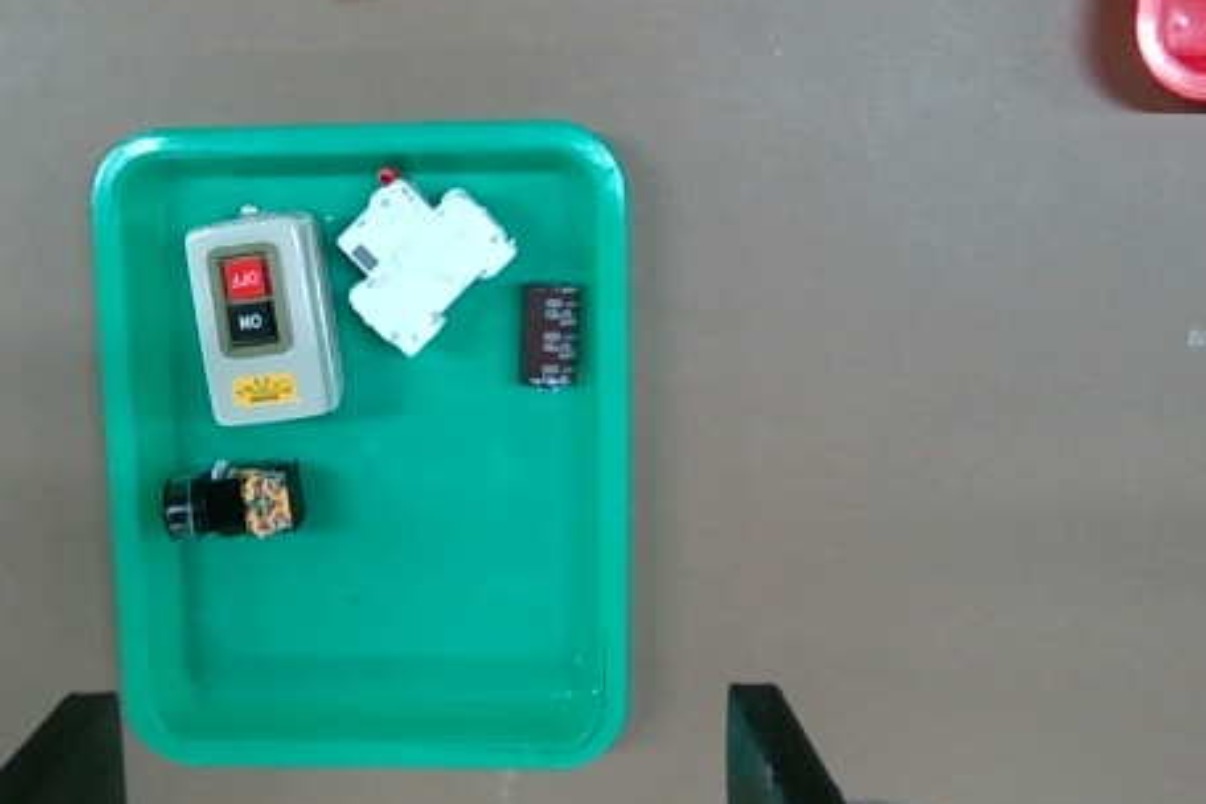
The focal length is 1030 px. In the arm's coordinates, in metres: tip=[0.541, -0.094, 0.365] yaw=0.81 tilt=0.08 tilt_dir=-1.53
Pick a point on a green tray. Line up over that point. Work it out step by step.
Green tray: at (144, 469)
Where the gripper would land: (513, 338)
Offset right in the image ~ -0.190 m
Offset up in the image ~ -0.062 m
Image right, in the arm's axes = (cos(yaw), sin(yaw)) = (cos(0.81), sin(0.81)) = (0.689, 0.724)
Image up, in the arm's axes = (-sin(yaw), cos(yaw)) = (-0.724, 0.689)
Move = offset right * image right + offset up * image up = -0.190 * (0.689, 0.724) + (-0.062) * (-0.724, 0.689) = (-0.086, -0.180) m
Goal = tip + move = (0.541, -0.094) + (-0.086, -0.180) = (0.455, -0.274) m
Length of the move = sqrt((-0.086)**2 + (-0.180)**2) = 0.199 m
Lined up before the move (within 0.02 m)? 0.199 >= 0.02, so no
